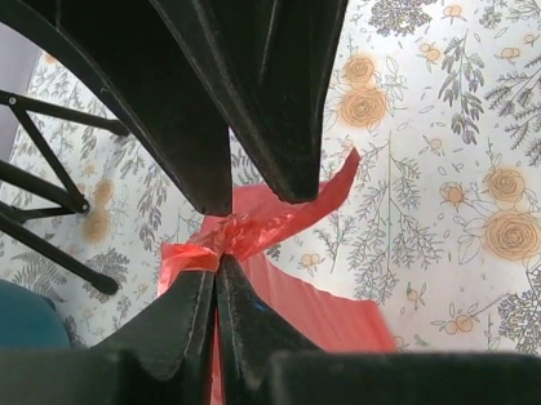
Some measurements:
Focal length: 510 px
The camera is separated from the spot at pixel (141, 256) by 20.6 inches.
Seen from the camera, the spot at pixel (435, 277) lies at a depth of 16.4 inches.
Measured in 3D, the distance from the spot at pixel (141, 256) to the spot at pixel (527, 110) is 15.0 inches.
The spot at pixel (301, 343) sits 3.3 inches from the camera.
Measured from the camera, the spot at pixel (298, 339) is 3.3 inches away.
